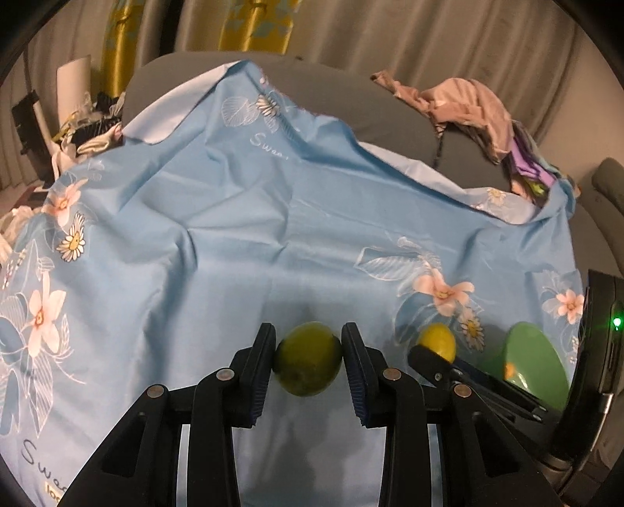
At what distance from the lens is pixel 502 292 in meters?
0.354

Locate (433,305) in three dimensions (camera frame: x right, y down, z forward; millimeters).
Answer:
(137, 42, 241)

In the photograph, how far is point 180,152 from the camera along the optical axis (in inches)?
13.36

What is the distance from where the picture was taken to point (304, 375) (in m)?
0.096

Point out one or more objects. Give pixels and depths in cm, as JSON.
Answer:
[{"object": "lemon", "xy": [436, 343], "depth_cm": 15.3}, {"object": "grey sofa", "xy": [335, 101], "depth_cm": 39.7}, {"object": "green lime", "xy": [307, 358], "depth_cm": 9.7}]

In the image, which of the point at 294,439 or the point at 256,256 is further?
the point at 256,256

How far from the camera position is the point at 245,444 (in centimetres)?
14.4

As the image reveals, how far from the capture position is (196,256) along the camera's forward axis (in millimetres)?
232

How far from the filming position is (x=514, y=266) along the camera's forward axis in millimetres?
448

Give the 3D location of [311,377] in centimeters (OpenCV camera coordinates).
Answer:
(0.0, 4.7, 9.7)

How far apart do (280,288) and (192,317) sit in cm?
9.4

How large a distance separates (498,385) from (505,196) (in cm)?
53.5

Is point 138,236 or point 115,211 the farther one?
point 115,211

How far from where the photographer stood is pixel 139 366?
0.440 ft

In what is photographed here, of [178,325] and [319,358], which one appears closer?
[319,358]

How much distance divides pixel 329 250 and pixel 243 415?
0.209 m

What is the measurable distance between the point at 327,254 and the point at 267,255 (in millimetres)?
63

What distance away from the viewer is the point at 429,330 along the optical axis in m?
0.166
